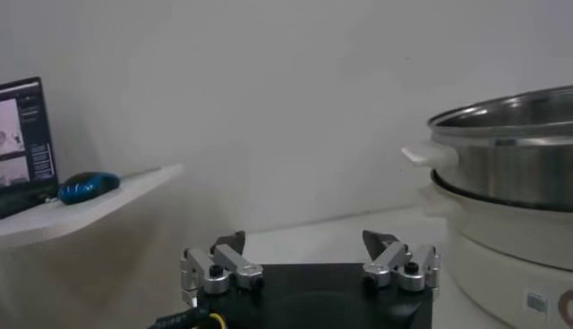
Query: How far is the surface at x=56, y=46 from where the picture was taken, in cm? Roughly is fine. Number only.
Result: 69
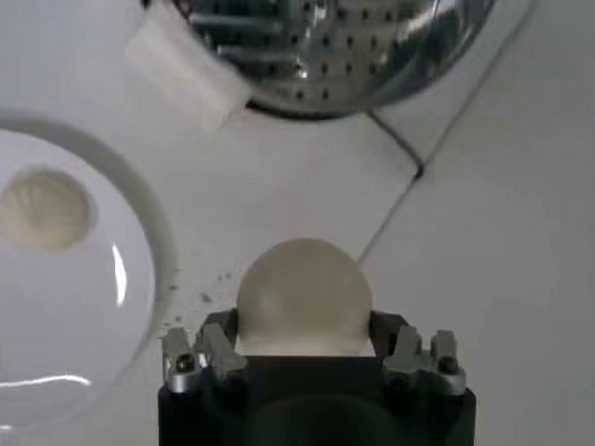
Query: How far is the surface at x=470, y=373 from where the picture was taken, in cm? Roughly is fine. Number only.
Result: 71
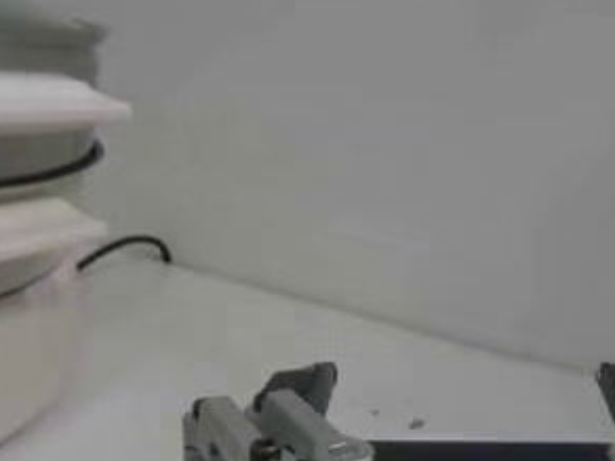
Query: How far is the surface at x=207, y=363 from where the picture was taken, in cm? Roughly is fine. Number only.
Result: 52
